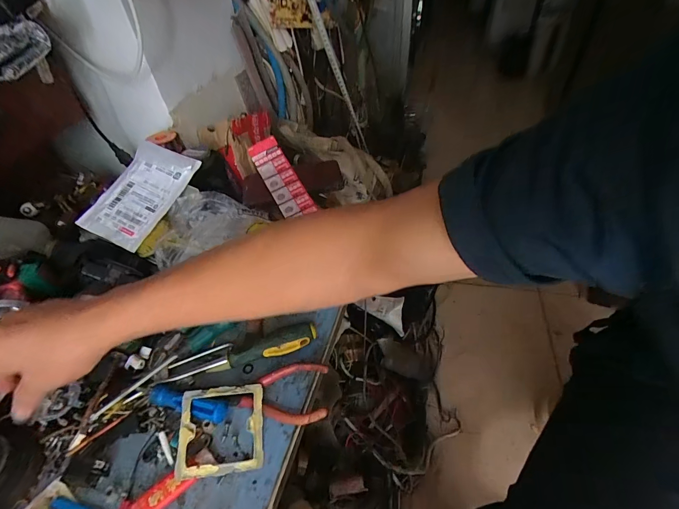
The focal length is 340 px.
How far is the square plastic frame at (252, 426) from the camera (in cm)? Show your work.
Edge pixels: (219, 387), (219, 476)
True span ≈ 9.4 cm
Span in the image = 476 - 387 = 89 px
Depth = focal length · true span / span in the image = 340 · 9.4 / 89 = 35.9 cm
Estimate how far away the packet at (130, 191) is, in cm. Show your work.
Edge pixels: (174, 151), (104, 239)
True span ≈ 16.7 cm
Span in the image = √((174 - 104)² + (239 - 151)²) = 112 px
Depth = focal length · true span / span in the image = 340 · 16.7 / 112 = 50.7 cm
